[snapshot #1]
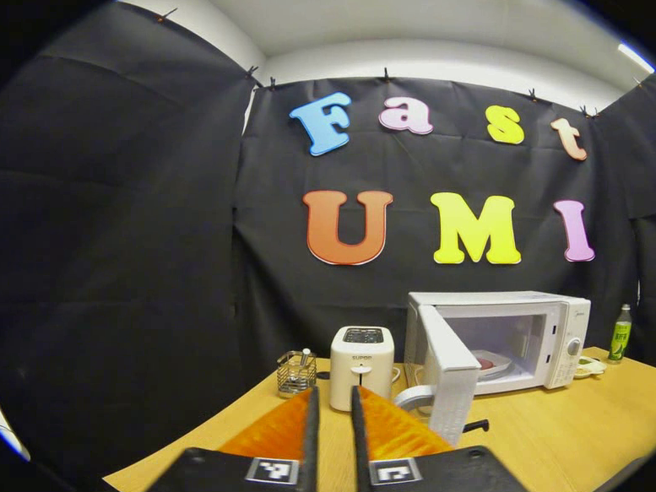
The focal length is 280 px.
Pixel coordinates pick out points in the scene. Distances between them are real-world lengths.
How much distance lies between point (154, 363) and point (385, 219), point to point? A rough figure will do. 36 inches
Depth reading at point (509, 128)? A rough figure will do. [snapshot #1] 35 inches
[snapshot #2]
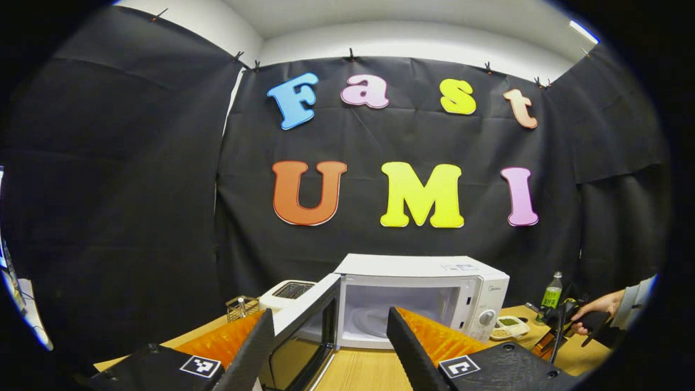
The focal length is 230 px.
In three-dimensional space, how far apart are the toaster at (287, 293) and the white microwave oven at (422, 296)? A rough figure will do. 15 inches
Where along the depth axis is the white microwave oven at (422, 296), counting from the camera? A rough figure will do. 23 inches
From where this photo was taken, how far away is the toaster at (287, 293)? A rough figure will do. 19 inches
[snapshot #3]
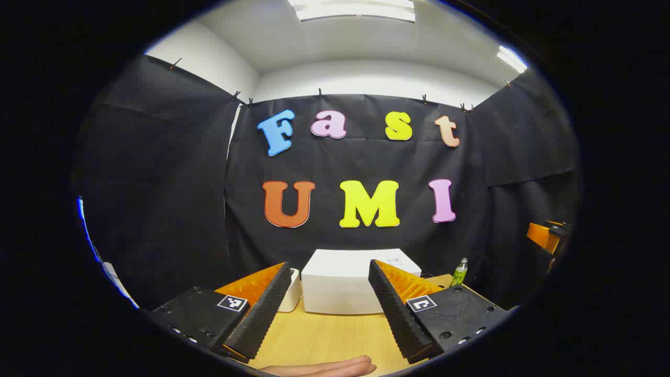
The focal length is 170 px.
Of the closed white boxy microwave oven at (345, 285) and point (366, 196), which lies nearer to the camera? The closed white boxy microwave oven at (345, 285)
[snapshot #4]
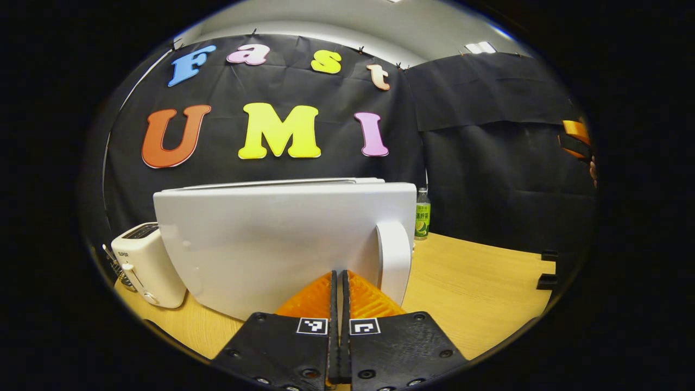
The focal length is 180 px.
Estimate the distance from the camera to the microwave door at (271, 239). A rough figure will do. 5 inches
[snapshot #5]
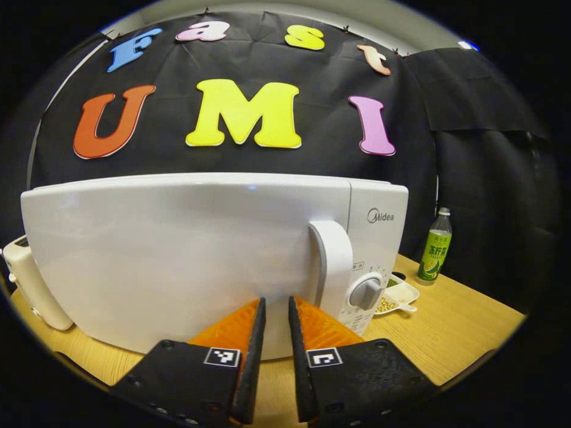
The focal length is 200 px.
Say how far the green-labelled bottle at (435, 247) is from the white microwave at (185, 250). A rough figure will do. 19 inches
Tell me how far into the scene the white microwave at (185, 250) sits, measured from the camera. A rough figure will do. 4 inches
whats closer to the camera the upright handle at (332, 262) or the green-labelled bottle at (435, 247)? The upright handle
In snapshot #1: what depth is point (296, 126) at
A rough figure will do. 40 inches
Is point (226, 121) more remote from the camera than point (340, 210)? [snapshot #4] Yes
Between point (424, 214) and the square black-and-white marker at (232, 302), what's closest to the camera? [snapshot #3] The square black-and-white marker at (232, 302)
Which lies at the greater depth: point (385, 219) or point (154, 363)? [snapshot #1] Point (385, 219)
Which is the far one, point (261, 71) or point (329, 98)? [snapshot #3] Point (261, 71)
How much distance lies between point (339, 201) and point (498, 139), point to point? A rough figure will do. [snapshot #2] 32 inches
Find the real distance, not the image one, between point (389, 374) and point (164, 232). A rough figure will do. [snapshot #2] 35 inches
